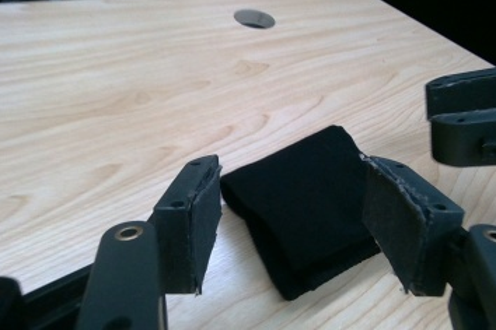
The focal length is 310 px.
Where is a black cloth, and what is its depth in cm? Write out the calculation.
Position in the image: (294, 193)
Edge pixels: (280, 151), (340, 271)
Size in pixels = √((340 − 280)² + (271 − 151)²) = 134 px
Real size ≈ 7.3 cm
Depth = focal length × real size / size in pixels = 310 × 7.3 / 134 = 16.9 cm
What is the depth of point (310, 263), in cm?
14.0
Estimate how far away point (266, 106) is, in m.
0.26
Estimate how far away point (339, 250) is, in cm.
14.7
